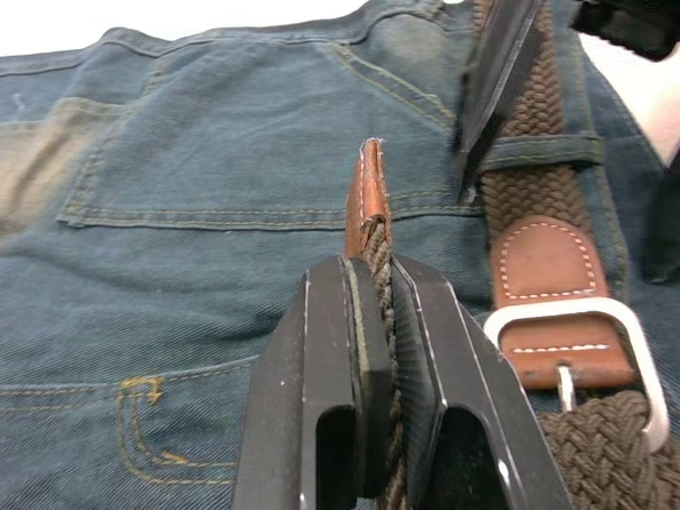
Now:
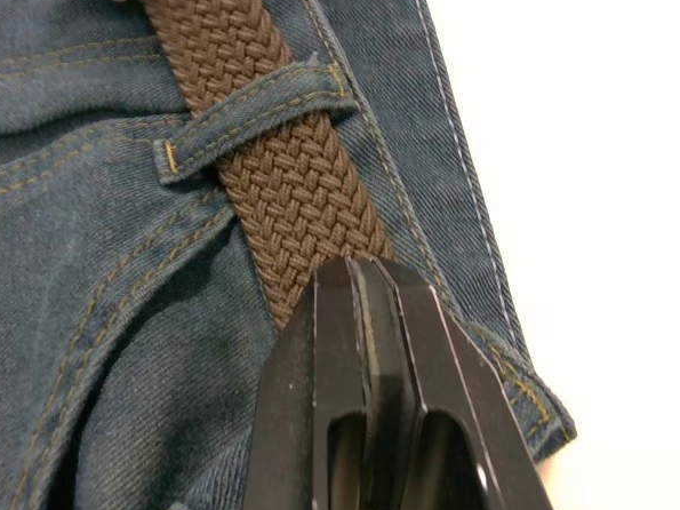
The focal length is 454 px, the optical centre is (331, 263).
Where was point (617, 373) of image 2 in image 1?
out of view
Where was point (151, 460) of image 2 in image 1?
out of view
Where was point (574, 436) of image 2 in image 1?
out of view
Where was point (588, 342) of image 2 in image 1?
out of view
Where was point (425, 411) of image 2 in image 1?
on the gripper
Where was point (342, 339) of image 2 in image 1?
moved
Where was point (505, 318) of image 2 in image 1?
out of view
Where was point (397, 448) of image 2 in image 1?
on the gripper
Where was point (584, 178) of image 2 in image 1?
out of view
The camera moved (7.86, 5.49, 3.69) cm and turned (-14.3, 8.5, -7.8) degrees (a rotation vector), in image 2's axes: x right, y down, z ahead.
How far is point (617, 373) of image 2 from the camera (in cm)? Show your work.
Same point in image 1: out of view, so can't triangulate
Estimated depth ≈ 9.8 cm
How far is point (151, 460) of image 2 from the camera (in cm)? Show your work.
Same point in image 1: out of view, so can't triangulate
Estimated depth ≈ 7.7 cm
